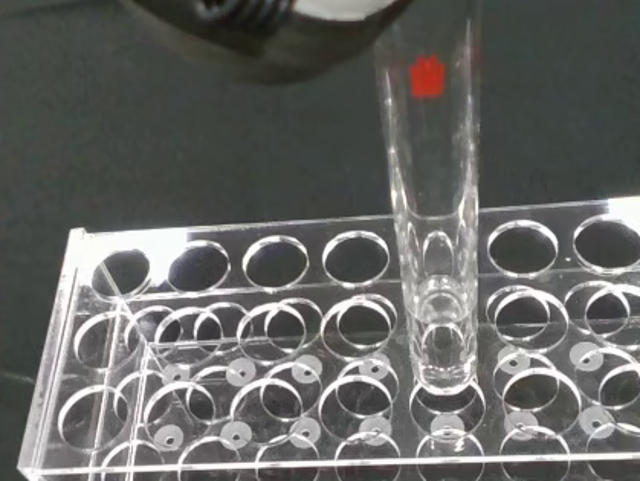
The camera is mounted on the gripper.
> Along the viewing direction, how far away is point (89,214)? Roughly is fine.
391mm
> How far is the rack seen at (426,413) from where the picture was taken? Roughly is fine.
292mm
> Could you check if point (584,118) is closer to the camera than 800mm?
Yes
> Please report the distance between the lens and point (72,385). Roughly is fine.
262mm
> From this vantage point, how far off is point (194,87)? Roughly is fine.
429mm
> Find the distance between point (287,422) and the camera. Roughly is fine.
306mm
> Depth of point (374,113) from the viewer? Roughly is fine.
404mm
